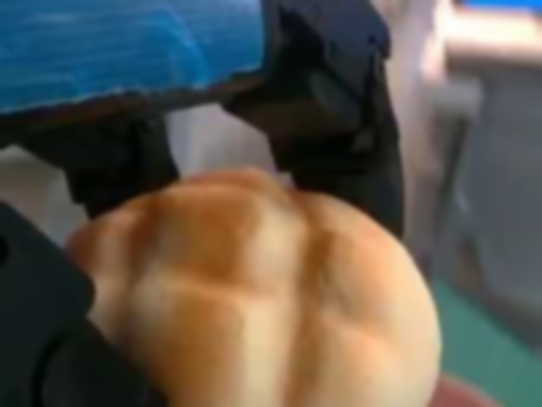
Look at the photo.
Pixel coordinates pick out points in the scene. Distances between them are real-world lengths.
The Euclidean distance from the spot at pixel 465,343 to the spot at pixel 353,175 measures 16.5 in.
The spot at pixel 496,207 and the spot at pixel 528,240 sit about 2.8 in from each other.
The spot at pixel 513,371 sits 19.3 in from the camera.
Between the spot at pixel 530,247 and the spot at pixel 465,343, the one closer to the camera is the spot at pixel 465,343.
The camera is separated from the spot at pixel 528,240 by 42.7 in.
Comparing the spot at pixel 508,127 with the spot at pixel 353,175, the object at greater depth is the spot at pixel 508,127.
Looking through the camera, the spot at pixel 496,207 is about 43.0 in away.
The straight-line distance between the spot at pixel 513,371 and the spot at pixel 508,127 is 24.7 in.
